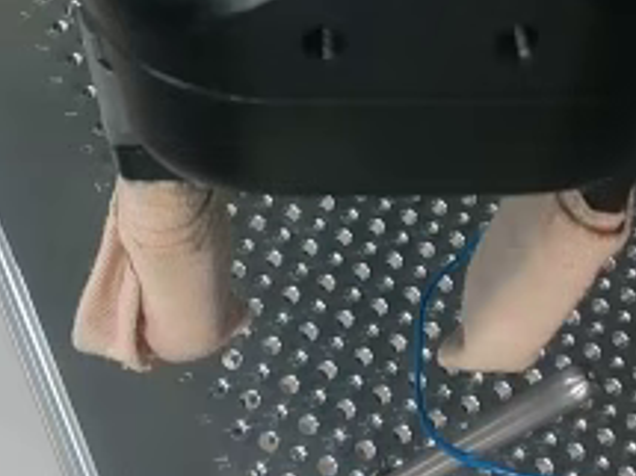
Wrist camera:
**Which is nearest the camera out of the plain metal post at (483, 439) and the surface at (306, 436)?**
the plain metal post at (483, 439)

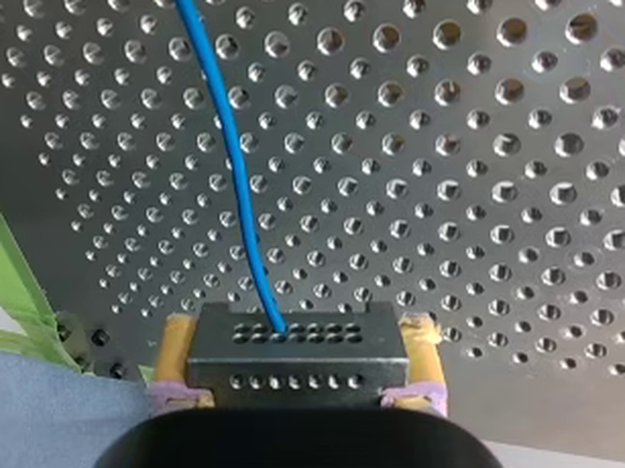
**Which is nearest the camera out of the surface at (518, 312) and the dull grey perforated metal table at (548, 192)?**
the dull grey perforated metal table at (548, 192)

